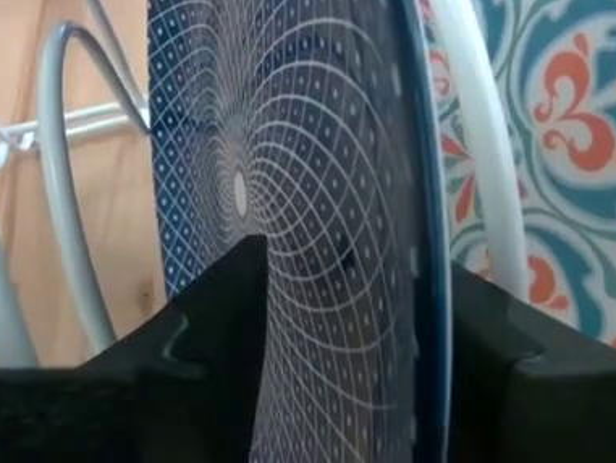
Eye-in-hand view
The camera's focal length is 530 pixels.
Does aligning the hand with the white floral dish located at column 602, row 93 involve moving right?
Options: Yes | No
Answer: Yes
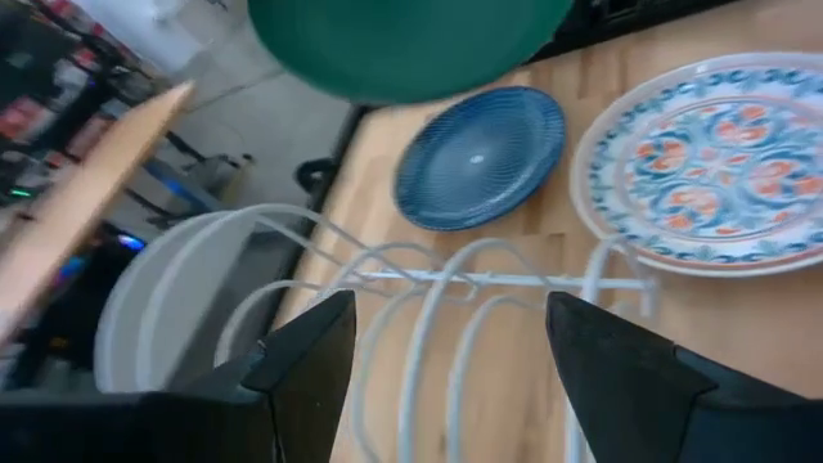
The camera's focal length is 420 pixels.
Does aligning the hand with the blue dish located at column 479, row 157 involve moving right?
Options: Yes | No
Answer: Yes
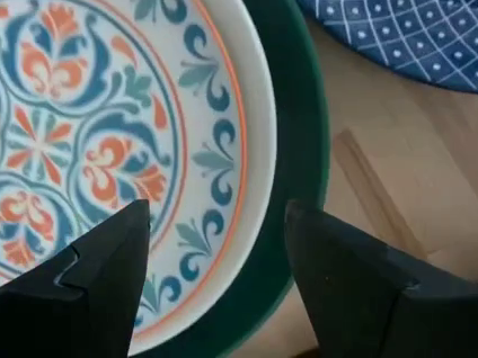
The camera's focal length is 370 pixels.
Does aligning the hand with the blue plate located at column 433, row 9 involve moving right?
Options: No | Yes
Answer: Yes
